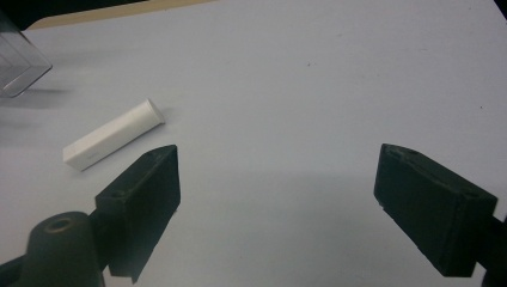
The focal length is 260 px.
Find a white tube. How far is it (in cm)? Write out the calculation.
Pixel: (114, 141)
Endpoints: (66, 163), (156, 110)
Size in pixels = √((156 - 66)² + (163 - 110)²) = 104 px
Physical size ≈ 9.0 cm
Depth = focal length · physical size / size in pixels = 260 · 9.0 / 104 = 22.5 cm
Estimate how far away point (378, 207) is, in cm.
15.9
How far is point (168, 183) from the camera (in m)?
0.09
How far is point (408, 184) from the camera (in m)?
0.08
